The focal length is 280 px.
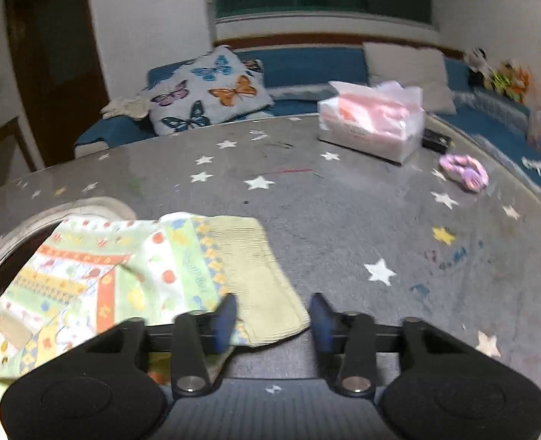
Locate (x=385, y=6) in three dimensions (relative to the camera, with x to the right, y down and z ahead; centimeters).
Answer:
(103.5, -196.6, 186.3)

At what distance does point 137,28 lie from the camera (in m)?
1.356

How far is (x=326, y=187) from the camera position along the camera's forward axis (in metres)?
0.272

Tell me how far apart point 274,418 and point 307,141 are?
0.354 m

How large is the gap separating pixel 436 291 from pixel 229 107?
1319mm

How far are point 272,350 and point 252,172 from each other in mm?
206

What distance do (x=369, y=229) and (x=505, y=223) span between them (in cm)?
15.3

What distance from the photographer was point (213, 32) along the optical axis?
1612 mm

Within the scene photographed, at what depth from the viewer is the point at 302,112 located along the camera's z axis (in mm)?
1414

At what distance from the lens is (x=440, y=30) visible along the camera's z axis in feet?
6.012

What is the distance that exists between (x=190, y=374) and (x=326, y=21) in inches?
95.11

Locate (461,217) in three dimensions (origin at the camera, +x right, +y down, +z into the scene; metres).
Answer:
(0.179, -0.005, 0.220)

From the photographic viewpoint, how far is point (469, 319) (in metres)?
0.141

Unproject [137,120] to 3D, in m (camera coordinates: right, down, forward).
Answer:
(-0.685, -0.519, 1.277)

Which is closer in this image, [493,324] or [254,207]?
[493,324]

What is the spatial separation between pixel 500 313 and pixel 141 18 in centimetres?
205.7

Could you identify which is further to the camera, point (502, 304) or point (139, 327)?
point (502, 304)

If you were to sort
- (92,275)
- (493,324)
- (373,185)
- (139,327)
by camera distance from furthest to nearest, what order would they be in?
(373,185), (92,275), (493,324), (139,327)

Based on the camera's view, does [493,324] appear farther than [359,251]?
No

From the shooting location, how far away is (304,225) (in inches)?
9.07

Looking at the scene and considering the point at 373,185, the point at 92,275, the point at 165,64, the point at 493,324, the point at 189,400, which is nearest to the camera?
the point at 189,400

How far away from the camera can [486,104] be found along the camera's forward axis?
54.73 inches

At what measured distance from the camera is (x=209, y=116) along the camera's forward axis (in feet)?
4.184
